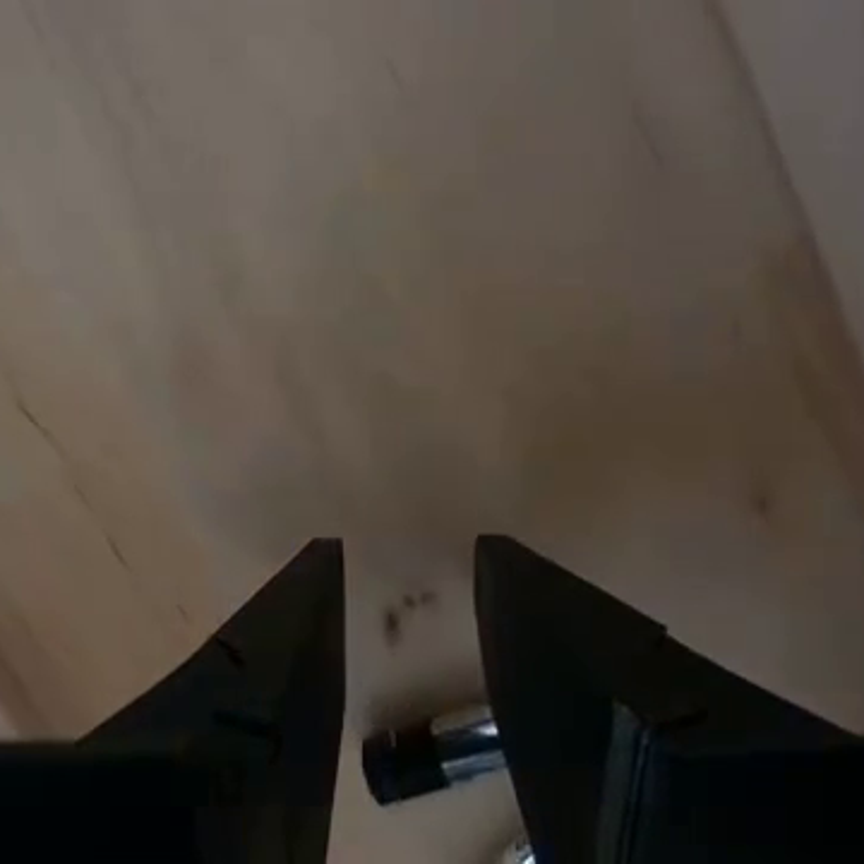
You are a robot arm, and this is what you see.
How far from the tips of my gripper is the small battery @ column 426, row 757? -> around 31mm
